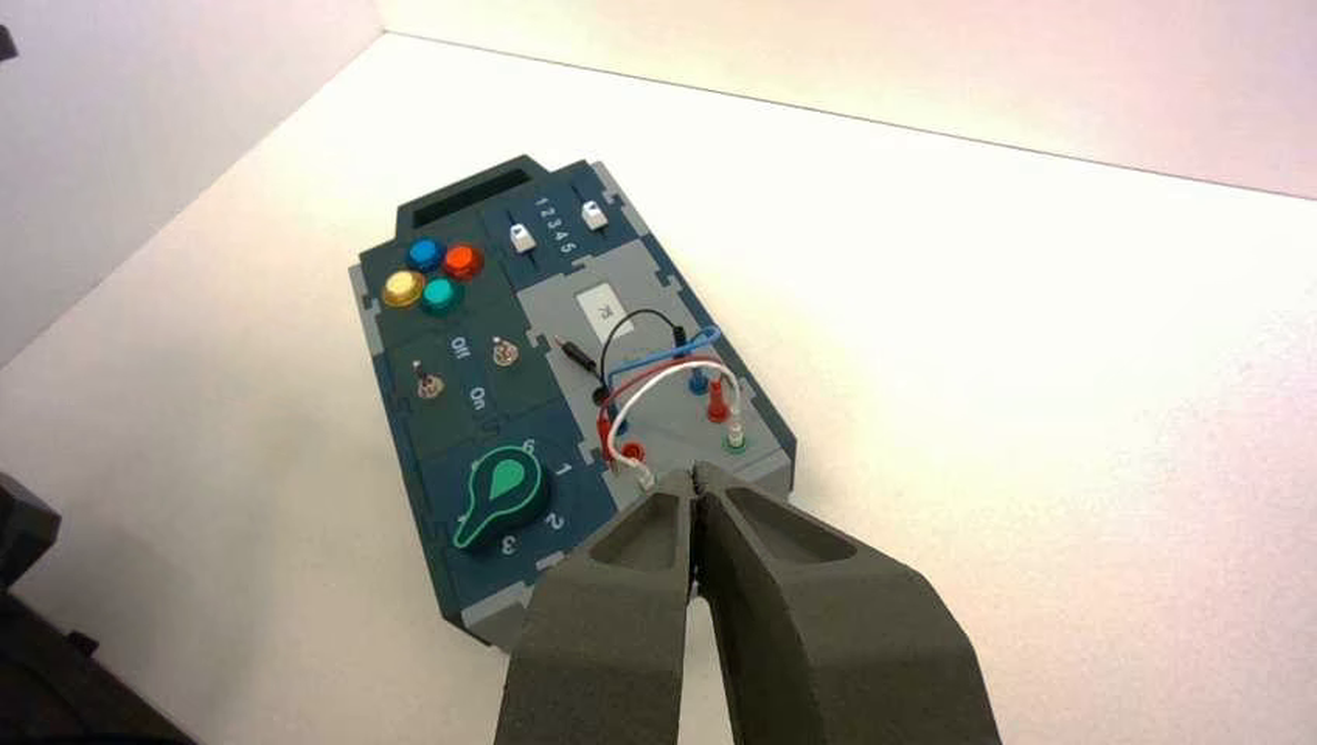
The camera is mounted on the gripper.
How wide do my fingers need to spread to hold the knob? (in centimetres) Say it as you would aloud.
Five centimetres
